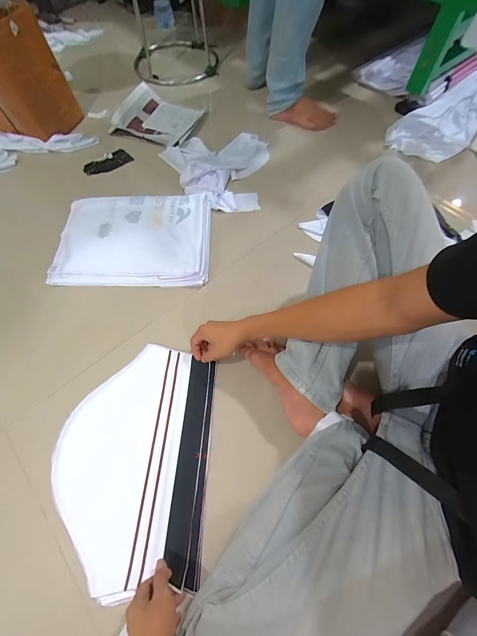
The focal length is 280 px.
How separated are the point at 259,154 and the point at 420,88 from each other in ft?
2.260

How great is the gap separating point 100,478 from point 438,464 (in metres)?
0.546

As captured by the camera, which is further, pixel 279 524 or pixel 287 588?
pixel 279 524

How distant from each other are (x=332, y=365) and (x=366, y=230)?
230 millimetres

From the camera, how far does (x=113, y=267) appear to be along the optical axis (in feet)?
2.329

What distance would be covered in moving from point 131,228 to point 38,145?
55.0cm

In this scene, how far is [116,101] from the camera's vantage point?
122.7 centimetres

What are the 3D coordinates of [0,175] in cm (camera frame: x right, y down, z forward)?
(-79.6, -47.7, 94.4)

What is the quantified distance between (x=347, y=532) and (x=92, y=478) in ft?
1.421

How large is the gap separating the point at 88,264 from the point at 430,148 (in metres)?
1.153

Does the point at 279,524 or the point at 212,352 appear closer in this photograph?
the point at 279,524

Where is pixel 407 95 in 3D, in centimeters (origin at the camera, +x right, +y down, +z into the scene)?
(65.2, -86.0, 108.9)

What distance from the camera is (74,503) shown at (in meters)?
0.493

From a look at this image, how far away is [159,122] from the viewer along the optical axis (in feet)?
3.402

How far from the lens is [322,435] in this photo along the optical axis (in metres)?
0.472

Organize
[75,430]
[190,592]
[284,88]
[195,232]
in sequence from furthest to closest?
[284,88], [195,232], [75,430], [190,592]

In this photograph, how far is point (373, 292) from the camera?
15.12 inches

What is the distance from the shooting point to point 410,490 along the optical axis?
1.241ft

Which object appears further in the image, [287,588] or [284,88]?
[284,88]

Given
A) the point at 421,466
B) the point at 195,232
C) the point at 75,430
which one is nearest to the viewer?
the point at 421,466

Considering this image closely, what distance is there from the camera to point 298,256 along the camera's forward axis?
29.18 inches

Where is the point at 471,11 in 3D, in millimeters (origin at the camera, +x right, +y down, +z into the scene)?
(748, -985, 906)

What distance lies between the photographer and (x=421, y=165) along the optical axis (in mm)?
939
